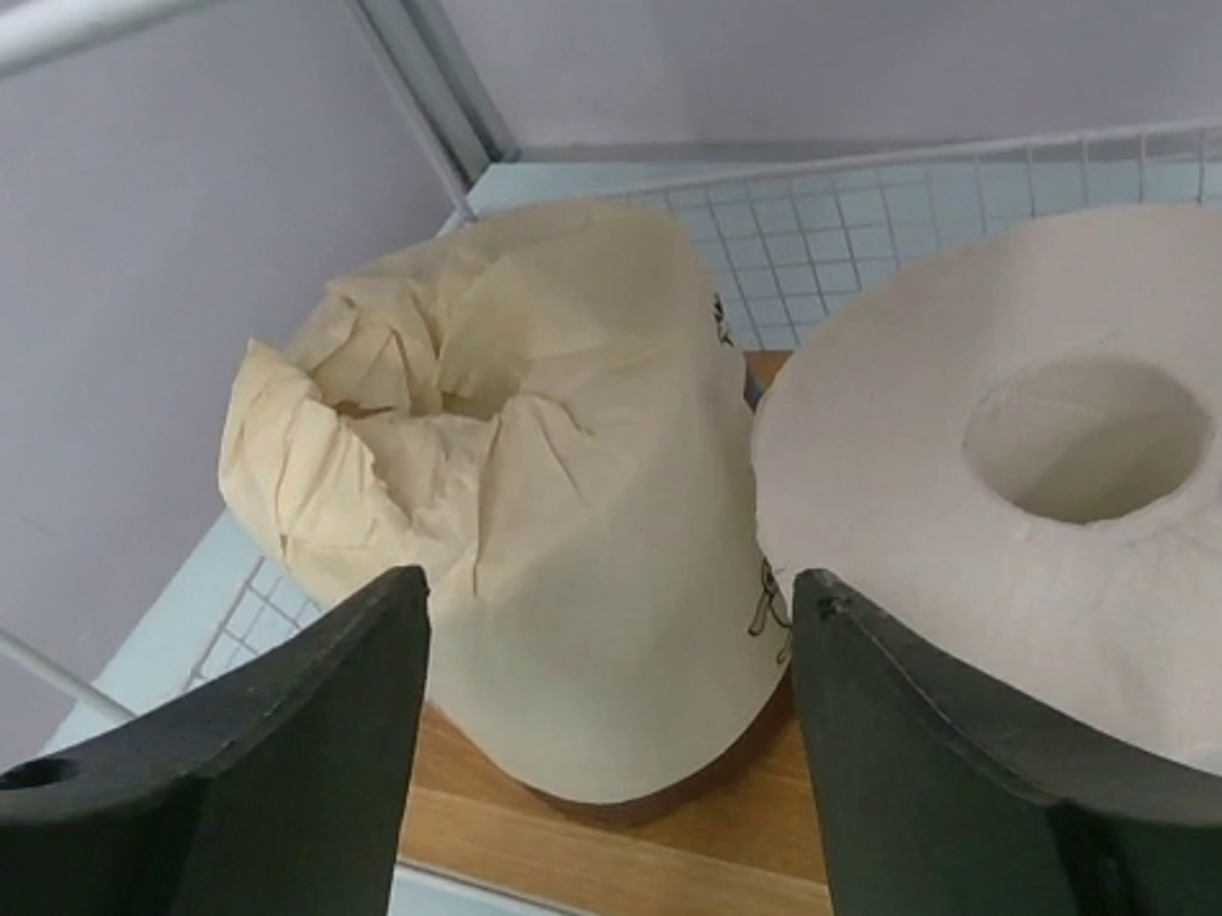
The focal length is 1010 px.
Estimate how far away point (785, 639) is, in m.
0.237
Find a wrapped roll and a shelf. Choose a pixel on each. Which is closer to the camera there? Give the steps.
Wrapped roll: pixel (528, 477), depth ≈ 18.3 cm
Shelf: pixel (629, 868), depth ≈ 25.0 cm
Comparison: 18.3 < 25.0
Answer: wrapped roll
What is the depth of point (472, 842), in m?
0.273
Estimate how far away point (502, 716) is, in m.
0.212
